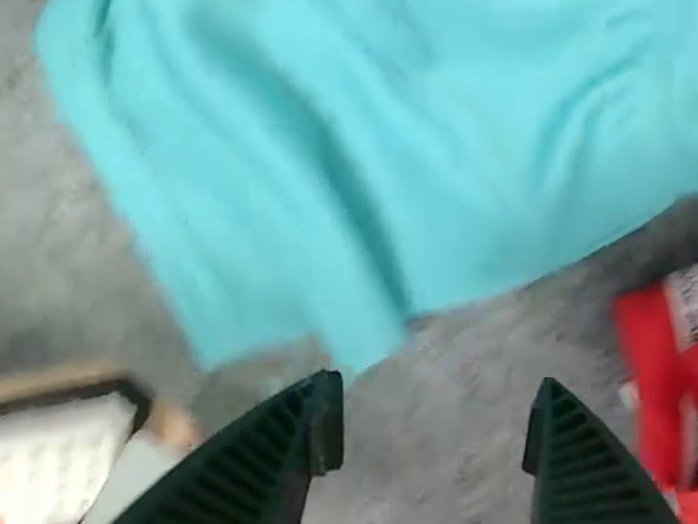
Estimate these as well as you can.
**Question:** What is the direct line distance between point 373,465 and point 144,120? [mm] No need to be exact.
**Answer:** 142 mm

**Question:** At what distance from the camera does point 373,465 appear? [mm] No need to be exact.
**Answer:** 238 mm

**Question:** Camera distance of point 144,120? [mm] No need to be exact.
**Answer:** 193 mm

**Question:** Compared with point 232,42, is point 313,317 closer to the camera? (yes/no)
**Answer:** No

